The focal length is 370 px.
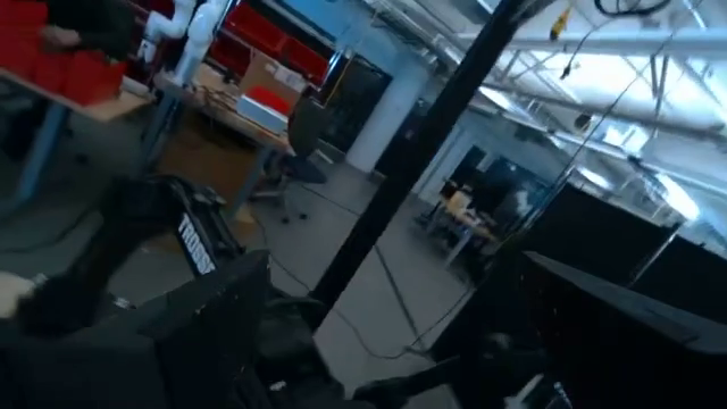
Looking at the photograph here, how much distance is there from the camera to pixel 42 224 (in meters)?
2.00

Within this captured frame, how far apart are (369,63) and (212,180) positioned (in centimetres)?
348.4

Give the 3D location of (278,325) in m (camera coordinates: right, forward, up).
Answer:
(-0.077, 0.324, -0.104)

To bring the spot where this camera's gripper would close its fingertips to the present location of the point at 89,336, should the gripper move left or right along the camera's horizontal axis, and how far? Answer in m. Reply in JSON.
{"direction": "left", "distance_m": 0.055}

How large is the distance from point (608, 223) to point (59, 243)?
3032mm

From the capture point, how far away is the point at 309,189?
516.0 cm

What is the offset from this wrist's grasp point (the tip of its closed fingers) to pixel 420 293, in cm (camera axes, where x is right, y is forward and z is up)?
(59.2, 392.3, -92.3)

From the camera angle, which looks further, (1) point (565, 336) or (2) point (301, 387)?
(2) point (301, 387)

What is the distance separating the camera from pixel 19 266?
1.71 m

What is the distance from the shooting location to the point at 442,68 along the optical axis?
5396 millimetres

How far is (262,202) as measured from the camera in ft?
12.82

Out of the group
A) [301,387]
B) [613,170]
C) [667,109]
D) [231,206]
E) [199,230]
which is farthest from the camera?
[613,170]

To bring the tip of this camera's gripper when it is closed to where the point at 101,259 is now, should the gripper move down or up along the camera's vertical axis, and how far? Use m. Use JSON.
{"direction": "down", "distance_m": 0.050}

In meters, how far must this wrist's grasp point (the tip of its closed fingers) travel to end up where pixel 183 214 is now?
0.35

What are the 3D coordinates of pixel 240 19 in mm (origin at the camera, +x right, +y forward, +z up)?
(-1351, 3925, 2019)

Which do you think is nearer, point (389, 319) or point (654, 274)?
point (654, 274)

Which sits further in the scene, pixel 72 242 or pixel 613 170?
pixel 613 170

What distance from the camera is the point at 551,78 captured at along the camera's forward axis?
180.26 inches

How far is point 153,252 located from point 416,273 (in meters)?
3.00

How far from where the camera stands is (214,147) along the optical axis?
226.6 cm

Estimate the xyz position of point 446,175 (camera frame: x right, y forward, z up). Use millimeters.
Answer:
(1223, 5560, 486)

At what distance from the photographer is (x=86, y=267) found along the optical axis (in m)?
0.50

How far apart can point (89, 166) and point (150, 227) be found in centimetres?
291.1

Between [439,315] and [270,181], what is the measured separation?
226.7 centimetres

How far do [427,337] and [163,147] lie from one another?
2604mm

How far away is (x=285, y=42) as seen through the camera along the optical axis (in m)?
4.11

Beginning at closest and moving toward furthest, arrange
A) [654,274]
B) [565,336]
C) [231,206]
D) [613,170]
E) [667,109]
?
[565,336]
[654,274]
[231,206]
[667,109]
[613,170]
